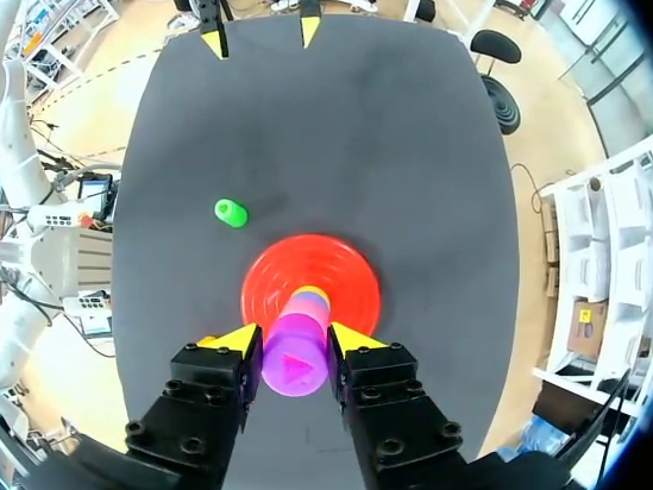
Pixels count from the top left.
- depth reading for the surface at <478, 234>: 12.5 in
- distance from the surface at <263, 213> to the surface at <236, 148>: 4.3 in
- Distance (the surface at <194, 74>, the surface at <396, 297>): 19.9 in
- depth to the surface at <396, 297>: 12.3 in
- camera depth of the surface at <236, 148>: 12.8 in
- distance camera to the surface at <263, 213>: 12.6 in
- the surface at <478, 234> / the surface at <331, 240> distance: 8.6 in
